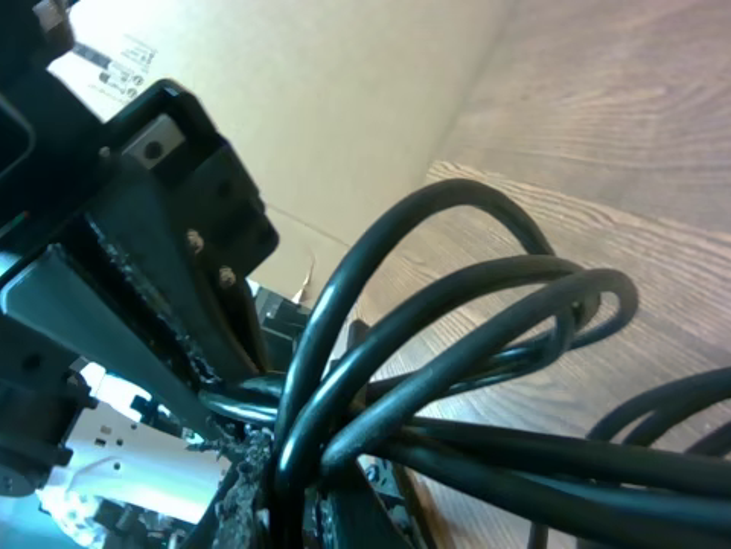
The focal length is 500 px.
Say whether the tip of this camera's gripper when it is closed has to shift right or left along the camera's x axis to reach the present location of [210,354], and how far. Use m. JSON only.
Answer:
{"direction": "left", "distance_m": 0.026}

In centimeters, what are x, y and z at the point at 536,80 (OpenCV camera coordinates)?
(24.0, -27.6, 72.7)

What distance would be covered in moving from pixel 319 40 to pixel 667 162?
1.998ft

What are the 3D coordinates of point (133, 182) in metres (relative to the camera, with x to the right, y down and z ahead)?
(-0.061, -0.024, 0.124)

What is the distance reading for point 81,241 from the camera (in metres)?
0.120

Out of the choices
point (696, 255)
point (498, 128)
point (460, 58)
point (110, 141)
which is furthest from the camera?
point (460, 58)

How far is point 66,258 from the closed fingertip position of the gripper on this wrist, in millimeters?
76

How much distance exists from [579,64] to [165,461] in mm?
652

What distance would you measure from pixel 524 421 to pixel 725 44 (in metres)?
0.372

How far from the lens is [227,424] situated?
4.39 inches

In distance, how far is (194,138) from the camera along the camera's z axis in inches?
5.84

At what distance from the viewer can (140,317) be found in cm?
11.8

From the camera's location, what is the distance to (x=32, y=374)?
0.141 metres

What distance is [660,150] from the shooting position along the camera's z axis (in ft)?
1.547

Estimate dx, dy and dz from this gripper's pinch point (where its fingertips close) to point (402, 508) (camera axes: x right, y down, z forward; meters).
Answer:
(0.048, 0.212, 0.434)

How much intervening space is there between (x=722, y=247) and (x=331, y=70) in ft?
2.223

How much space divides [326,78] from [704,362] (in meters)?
0.722

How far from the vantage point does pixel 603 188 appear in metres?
0.513

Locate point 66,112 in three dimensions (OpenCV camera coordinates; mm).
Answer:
(-77, -42, 119)

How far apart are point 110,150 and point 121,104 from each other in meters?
0.792

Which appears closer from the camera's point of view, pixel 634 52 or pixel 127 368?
pixel 127 368

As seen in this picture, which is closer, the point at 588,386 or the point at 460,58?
the point at 588,386

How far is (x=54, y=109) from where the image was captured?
0.114 meters

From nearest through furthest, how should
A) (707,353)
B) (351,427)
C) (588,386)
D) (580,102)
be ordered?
(351,427) → (707,353) → (588,386) → (580,102)

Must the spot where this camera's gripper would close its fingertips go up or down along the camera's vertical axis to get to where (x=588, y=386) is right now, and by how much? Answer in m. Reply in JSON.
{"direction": "down", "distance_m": 0.058}

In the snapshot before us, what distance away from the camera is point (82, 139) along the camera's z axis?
130mm

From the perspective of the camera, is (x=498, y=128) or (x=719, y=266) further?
(x=498, y=128)
